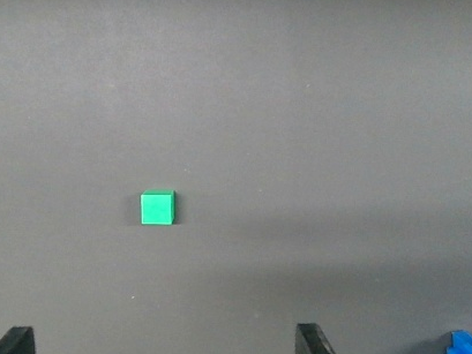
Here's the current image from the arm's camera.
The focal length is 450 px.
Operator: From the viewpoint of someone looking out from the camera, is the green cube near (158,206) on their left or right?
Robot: left
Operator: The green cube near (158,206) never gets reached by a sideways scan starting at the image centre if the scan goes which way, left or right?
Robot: right
